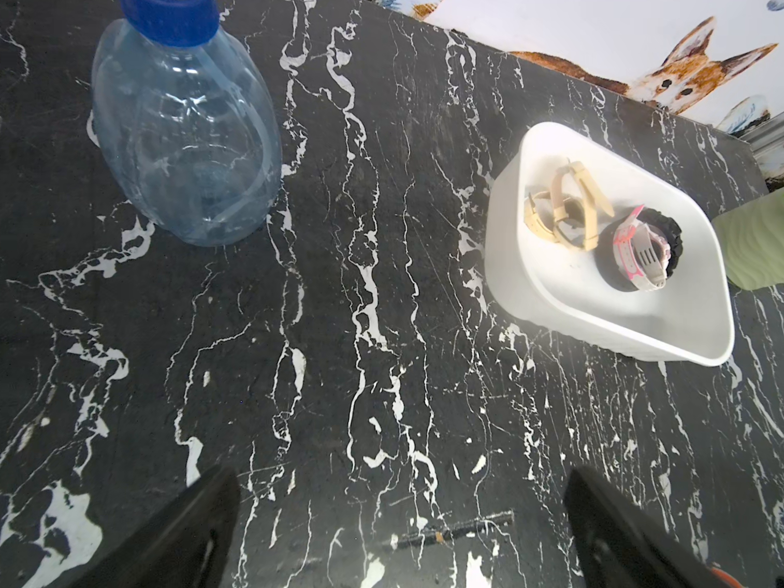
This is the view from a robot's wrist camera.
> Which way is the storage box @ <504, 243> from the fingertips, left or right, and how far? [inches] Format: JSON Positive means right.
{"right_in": 3.0}
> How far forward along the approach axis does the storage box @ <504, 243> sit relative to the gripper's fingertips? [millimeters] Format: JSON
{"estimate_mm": 189}
